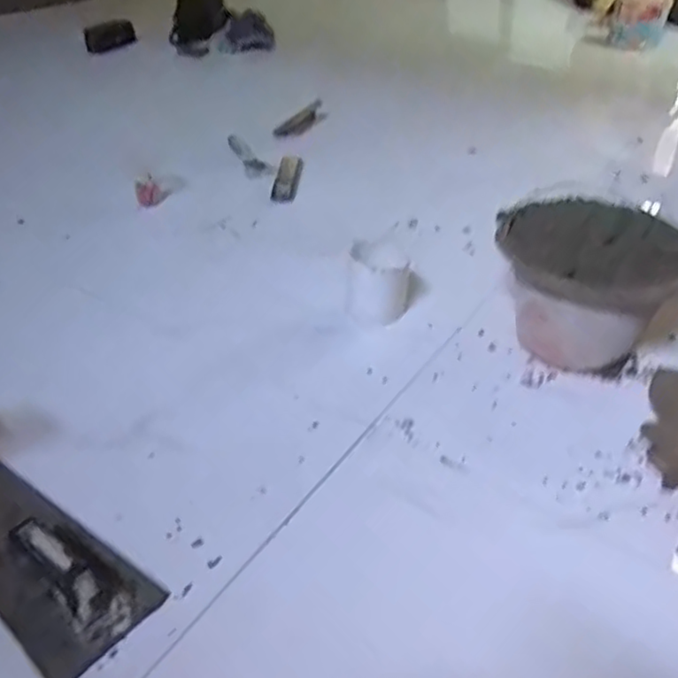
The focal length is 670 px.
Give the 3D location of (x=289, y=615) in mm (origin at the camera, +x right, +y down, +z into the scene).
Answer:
(-45, 251, 604)

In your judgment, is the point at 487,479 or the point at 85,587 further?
the point at 487,479

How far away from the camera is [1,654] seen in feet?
1.869

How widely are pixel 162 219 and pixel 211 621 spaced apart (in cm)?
81.5

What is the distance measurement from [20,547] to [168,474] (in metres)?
0.170

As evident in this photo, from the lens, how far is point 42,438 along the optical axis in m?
0.758

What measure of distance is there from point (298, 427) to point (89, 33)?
1.598m

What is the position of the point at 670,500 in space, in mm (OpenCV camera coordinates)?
(357, 174, 719)

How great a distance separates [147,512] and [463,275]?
61.7 cm

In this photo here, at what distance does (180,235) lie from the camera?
1195 millimetres

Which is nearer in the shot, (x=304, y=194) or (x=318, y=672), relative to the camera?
(x=318, y=672)

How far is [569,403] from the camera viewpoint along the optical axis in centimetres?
84.6

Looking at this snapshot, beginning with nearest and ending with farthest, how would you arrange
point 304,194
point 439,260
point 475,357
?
point 475,357 < point 439,260 < point 304,194

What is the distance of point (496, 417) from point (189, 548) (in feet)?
1.306

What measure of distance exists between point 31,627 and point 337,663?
26.8cm

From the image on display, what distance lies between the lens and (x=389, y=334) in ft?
3.142

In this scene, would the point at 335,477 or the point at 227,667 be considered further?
the point at 335,477

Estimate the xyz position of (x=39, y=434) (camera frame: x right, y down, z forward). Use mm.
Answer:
(-341, 108, 758)

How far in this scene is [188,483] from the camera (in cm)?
73.0

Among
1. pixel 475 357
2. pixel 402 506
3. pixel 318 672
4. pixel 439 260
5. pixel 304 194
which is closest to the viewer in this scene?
pixel 318 672

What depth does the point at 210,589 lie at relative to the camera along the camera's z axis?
2.063 feet

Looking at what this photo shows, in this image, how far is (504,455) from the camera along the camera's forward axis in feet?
2.546

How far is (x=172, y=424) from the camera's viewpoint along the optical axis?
802 millimetres
